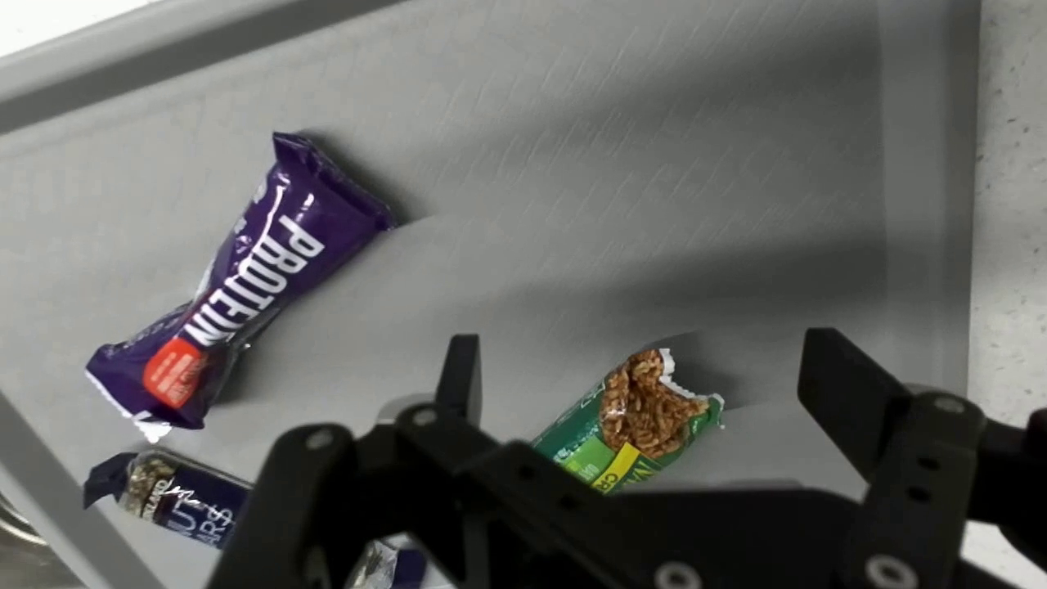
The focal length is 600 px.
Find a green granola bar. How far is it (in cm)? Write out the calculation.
Location: (577, 445)
Edges: (598, 383), (663, 469)
Apparent span = sqrt((663 - 598)**2 + (469 - 383)**2) = 108 px
Real span ~ 4.3 cm
Distance = focal length * real span / apparent span = 600 * 4.3 / 108 = 23.9 cm
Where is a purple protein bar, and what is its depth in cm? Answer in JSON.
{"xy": [253, 275], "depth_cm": 20.5}
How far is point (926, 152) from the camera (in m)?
0.191
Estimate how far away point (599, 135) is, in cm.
20.5
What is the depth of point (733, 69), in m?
0.193
